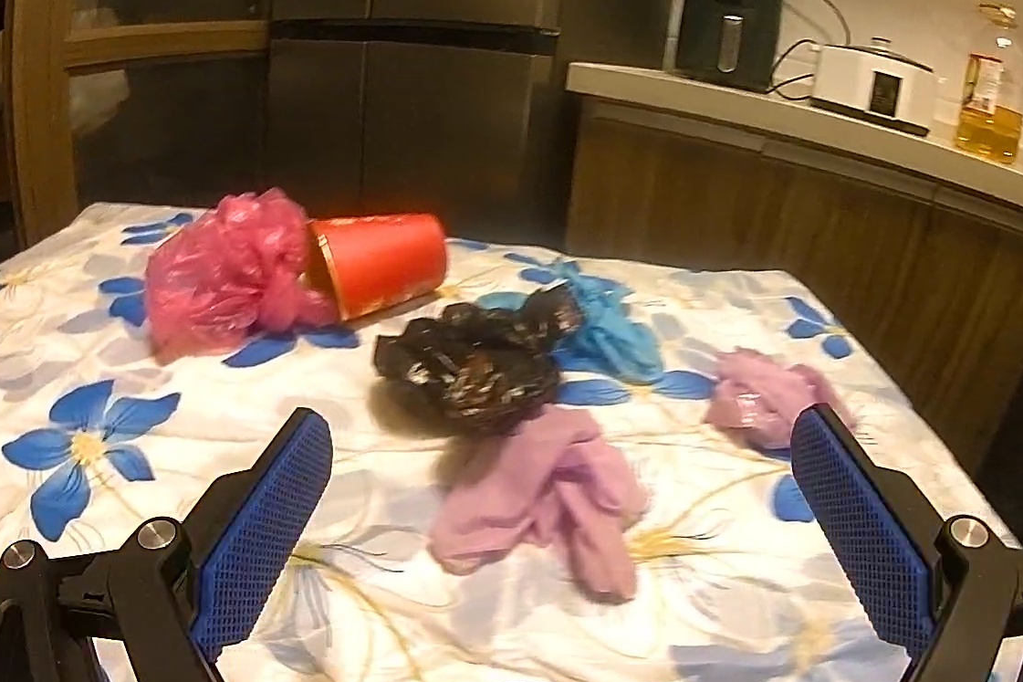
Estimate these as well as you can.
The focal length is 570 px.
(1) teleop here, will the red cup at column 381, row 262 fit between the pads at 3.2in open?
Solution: Yes
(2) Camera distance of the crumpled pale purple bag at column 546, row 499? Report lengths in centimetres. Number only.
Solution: 20.7
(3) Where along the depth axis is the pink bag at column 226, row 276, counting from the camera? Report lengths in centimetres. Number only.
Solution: 27.9
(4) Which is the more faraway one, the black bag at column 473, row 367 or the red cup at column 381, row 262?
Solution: red cup
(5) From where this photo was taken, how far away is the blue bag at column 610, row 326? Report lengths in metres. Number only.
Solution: 0.331
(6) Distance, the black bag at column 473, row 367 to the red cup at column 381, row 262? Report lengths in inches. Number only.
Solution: 5.0
